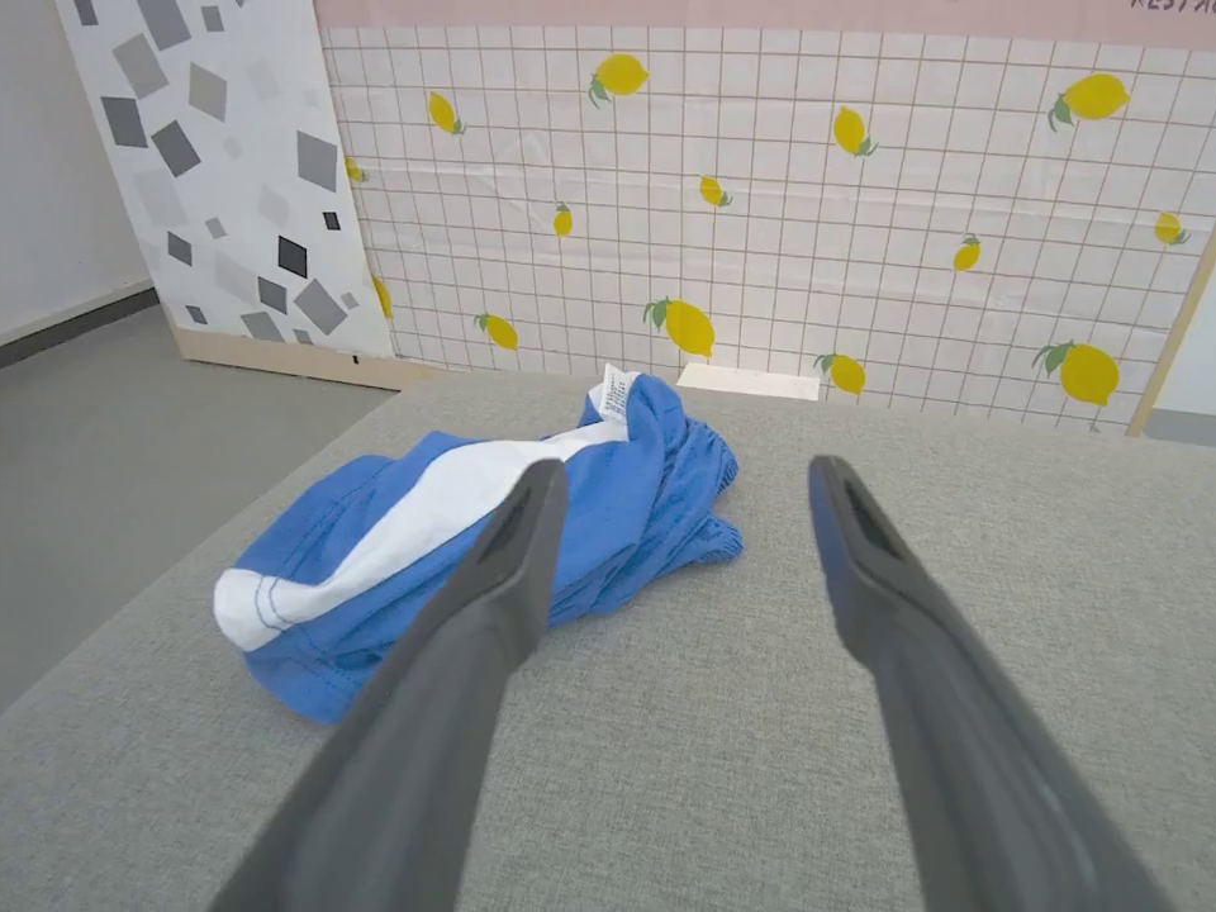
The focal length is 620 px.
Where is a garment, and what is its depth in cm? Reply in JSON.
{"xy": [326, 590], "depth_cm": 21.9}
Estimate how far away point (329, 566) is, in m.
0.238
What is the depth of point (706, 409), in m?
0.453
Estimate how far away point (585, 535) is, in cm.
25.4
